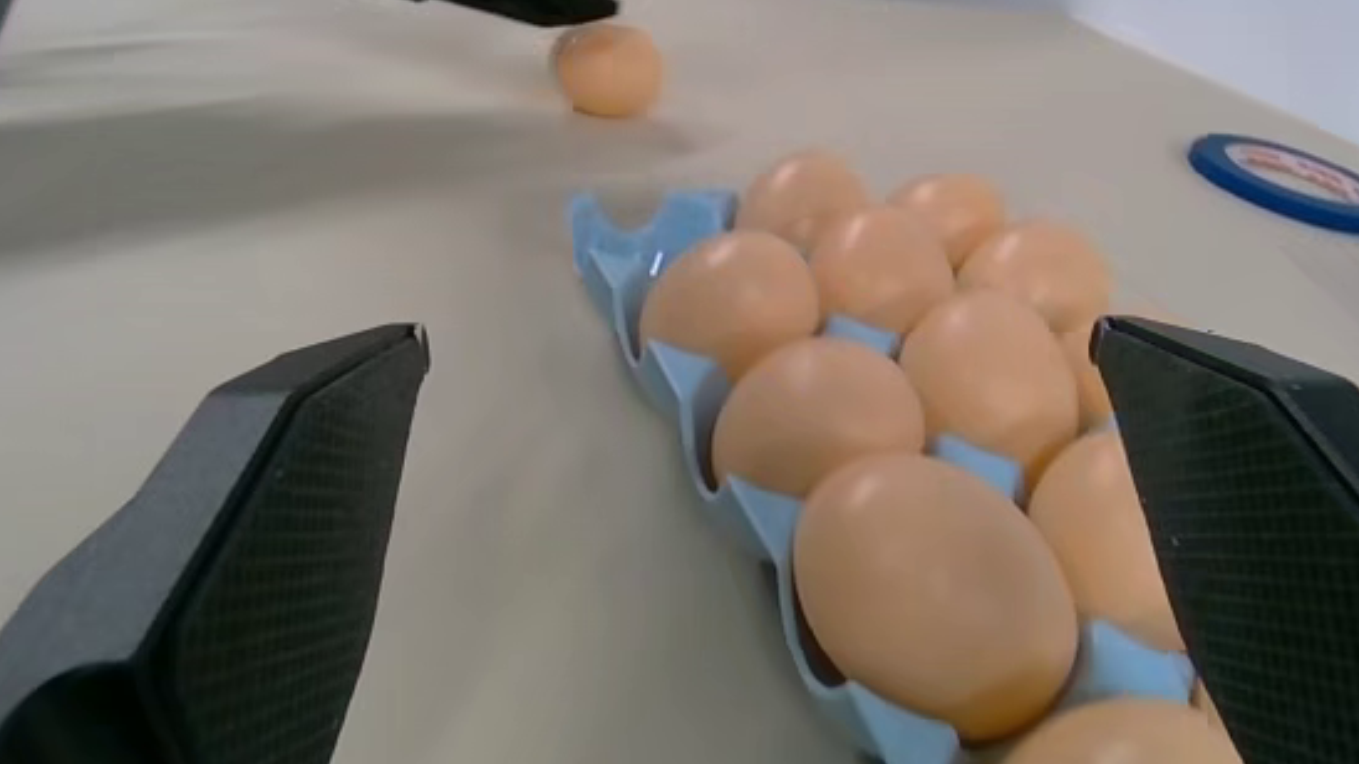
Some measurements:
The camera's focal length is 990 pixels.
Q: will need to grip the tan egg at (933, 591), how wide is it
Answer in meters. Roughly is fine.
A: That'd be about 0.05 meters.
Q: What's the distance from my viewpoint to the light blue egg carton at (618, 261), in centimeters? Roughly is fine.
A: It's about 27 centimeters away.
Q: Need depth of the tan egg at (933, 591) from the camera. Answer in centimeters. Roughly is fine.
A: 15 centimeters.
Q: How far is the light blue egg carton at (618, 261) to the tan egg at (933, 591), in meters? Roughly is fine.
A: Estimated: 0.14 meters.
